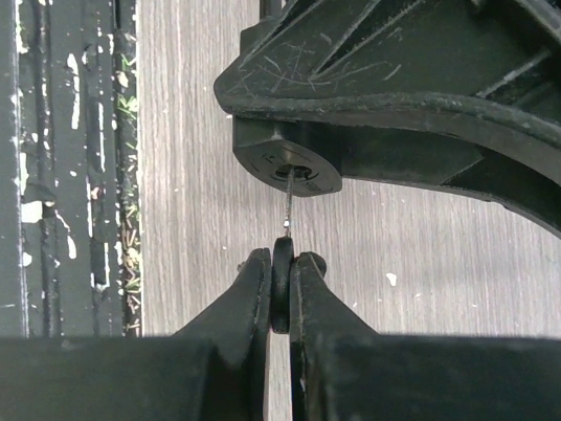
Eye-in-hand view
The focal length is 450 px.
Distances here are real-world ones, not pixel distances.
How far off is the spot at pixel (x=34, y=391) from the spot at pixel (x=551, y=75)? My estimate is 0.102 m.
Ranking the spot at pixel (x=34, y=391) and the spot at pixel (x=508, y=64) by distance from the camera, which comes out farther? My answer is the spot at pixel (x=508, y=64).
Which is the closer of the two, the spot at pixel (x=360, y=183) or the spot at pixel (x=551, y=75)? The spot at pixel (x=551, y=75) is closer.
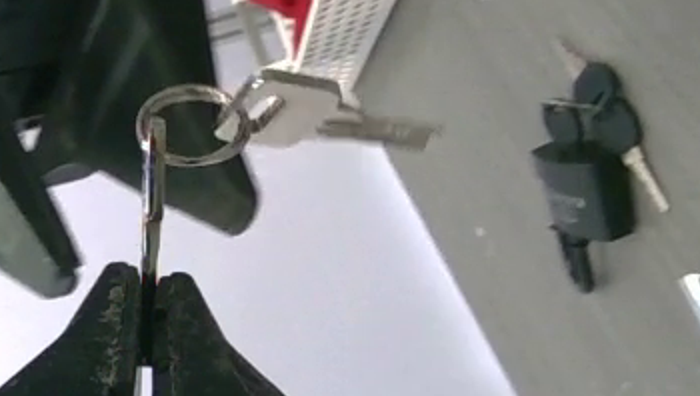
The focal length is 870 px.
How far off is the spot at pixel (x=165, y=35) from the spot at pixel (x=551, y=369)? My estimate is 0.554 m.
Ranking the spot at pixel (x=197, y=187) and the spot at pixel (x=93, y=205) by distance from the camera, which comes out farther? My answer is the spot at pixel (x=93, y=205).
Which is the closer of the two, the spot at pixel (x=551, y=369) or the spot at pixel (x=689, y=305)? The spot at pixel (x=689, y=305) is closer.
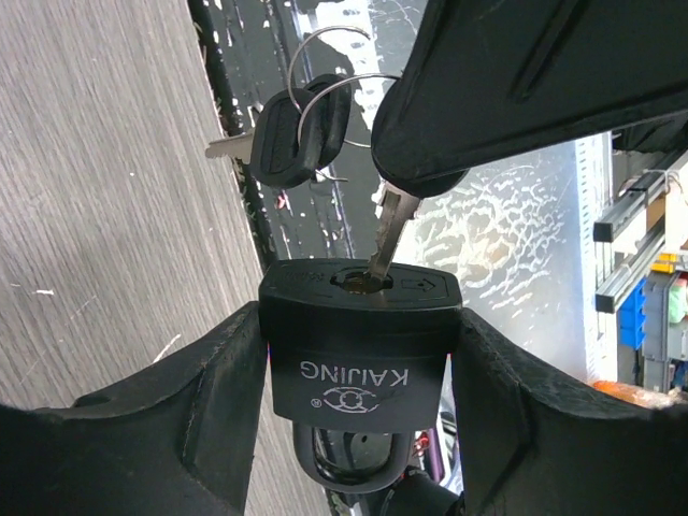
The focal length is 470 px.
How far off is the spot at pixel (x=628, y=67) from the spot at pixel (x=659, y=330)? My estimate is 3.866 m.
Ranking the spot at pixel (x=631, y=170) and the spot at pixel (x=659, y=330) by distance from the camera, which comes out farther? My answer is the spot at pixel (x=659, y=330).
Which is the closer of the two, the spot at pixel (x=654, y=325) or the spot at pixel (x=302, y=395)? The spot at pixel (x=302, y=395) is closer.
